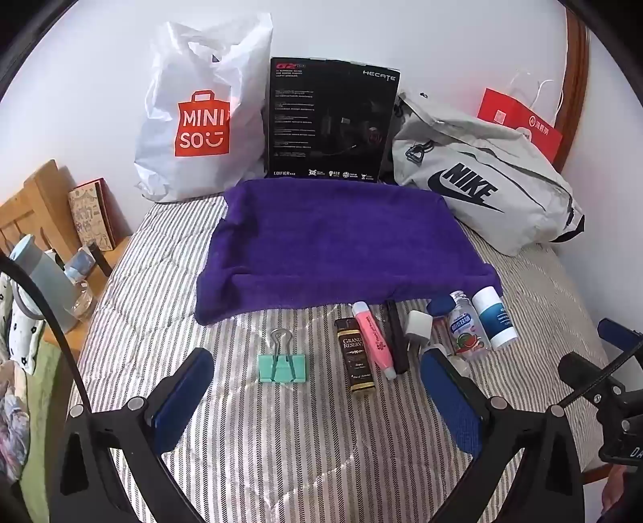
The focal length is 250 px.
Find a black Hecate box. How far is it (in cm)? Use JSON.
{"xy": [329, 121], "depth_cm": 35.1}
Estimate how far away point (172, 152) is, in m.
0.29
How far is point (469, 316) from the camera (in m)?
0.23
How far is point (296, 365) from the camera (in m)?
0.21
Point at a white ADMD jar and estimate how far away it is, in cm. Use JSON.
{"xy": [493, 318], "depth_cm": 23.4}
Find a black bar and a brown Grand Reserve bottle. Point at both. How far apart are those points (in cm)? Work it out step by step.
Black bar: at (398, 337), depth ≈ 22.5 cm
Brown Grand Reserve bottle: at (359, 356), depth ≈ 22.0 cm
Gap in the image plane ≈ 4.2 cm
Depth gap = 22.5 − 22.0 = 0.5 cm
Distance = √(gap in the image plane² + depth gap²) = √(4.2² + 0.5²) = 4.2 cm
